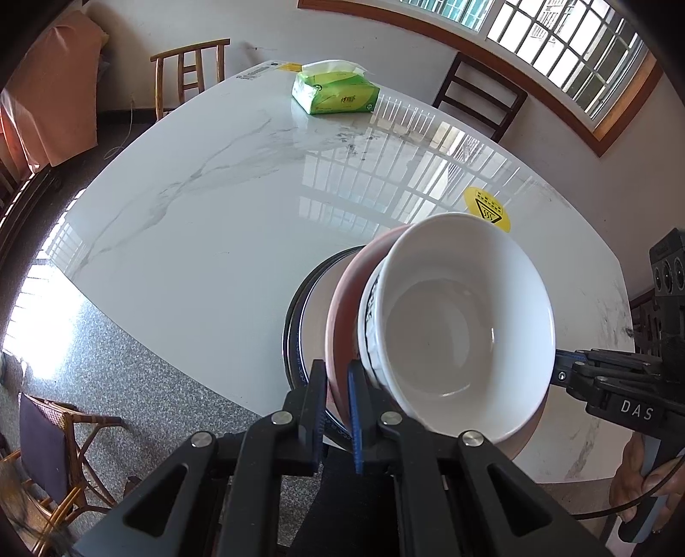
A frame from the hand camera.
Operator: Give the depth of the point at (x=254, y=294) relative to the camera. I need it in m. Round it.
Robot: 0.23
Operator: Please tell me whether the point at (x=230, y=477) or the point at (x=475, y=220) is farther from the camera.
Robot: point at (x=475, y=220)
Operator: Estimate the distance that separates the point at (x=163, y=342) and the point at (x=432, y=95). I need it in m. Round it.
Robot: 1.22
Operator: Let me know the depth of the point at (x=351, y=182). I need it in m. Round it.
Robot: 0.31
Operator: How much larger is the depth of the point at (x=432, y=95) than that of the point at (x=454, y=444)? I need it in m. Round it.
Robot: 0.75
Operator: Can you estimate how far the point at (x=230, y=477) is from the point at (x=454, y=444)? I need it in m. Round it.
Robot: 0.07
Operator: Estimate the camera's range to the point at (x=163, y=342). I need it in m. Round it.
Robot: 0.20
